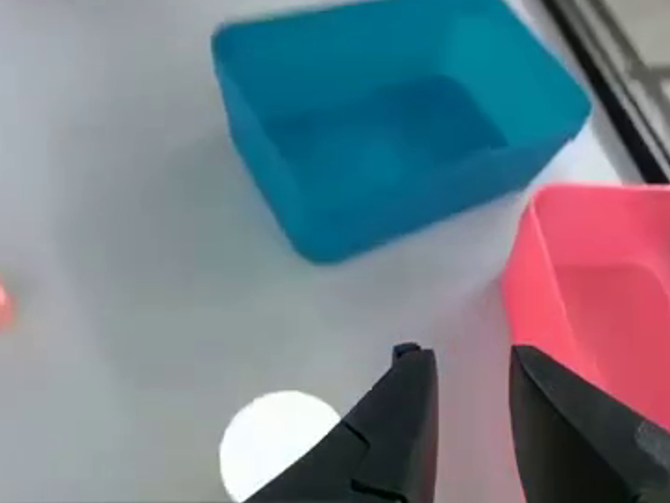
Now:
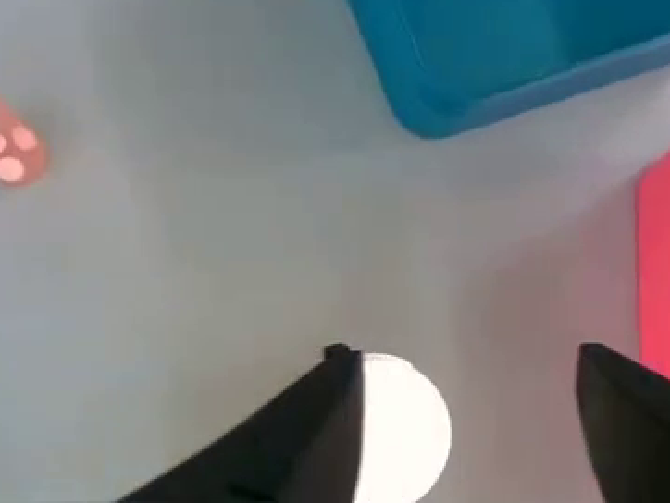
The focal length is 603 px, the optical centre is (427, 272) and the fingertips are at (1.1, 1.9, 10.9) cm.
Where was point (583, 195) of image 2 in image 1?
[459, 297]
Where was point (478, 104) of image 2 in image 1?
[353, 220]
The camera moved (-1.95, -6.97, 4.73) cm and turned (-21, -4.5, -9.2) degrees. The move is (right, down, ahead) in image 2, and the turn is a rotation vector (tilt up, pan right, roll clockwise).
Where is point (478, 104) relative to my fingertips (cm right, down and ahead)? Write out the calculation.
In image 1: (353, 220)
Lens distortion: small
Corrected for the turn = (353, 220) rotated by (21, 4.5, 9.2) degrees = (425, -28)
Shift in y = -28 - 104 = -132 px
Pixels from centre = -28 - 272 = -300 px
Depth = (focal length × move down - pixels from centre × move ahead) / shift = (603 × (-6.97) - (-300) × 4.73) / (-132) = (-4202.91 - (-1419)) / (-132) = -2783.91 / (-132) = 21.1 cm
Right of the camera = (x - centre x) × depth / focal length = (478 - 427) × 21.1 / 603 = 1.8 cm
Down from the camera = (y - centre y) × depth / focal length = (104 - 272) × 21.1 / 603 = -5.9 cm
Offset = (right, down, depth) - fingertips = (1.8, -5.9, 21.1) - (1.1, 1.9, 10.9) = (0.7, -7.8, 10.2) cm
If I closed now, would that point be between the fingertips? no
